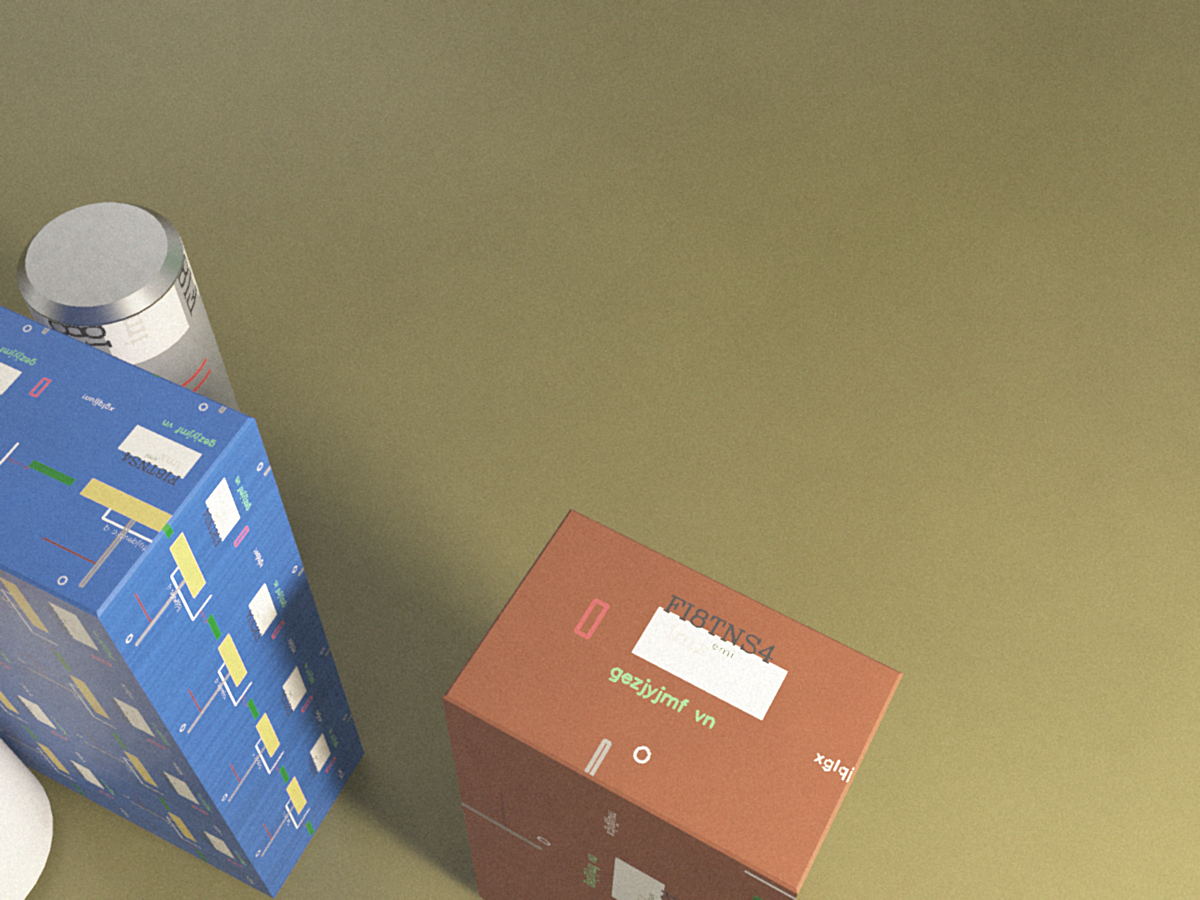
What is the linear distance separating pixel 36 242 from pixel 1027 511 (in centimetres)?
38.4

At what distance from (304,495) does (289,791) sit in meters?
0.148

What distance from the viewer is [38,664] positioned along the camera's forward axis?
1.146 feet

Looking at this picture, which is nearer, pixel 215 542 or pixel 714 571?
pixel 215 542

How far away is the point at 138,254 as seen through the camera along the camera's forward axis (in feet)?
1.456

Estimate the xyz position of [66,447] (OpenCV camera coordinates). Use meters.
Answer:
(-0.121, -0.001, 0.311)

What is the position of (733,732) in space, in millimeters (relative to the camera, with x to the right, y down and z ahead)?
(31, 66, 321)

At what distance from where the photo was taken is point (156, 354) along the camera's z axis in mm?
454

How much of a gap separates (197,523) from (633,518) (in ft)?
0.850

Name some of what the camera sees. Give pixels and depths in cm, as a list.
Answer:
- box (652, 732): 32.1 cm

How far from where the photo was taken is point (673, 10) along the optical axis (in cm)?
72.2

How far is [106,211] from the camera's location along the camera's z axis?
17.87 inches

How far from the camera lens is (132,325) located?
1.438 feet

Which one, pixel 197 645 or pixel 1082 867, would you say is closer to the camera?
pixel 197 645

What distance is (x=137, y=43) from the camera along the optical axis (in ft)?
2.294

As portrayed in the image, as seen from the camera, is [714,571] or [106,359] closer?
[106,359]

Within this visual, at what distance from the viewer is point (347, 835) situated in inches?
18.69

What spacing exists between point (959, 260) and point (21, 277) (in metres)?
0.400
